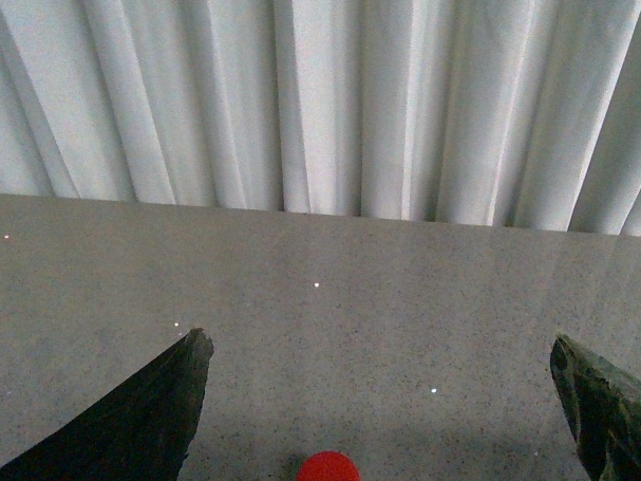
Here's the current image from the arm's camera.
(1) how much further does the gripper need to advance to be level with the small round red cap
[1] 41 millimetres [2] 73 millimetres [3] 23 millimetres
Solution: [2] 73 millimetres
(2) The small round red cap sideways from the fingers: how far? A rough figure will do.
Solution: left 14 millimetres
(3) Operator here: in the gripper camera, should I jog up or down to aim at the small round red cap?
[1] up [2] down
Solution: [2] down
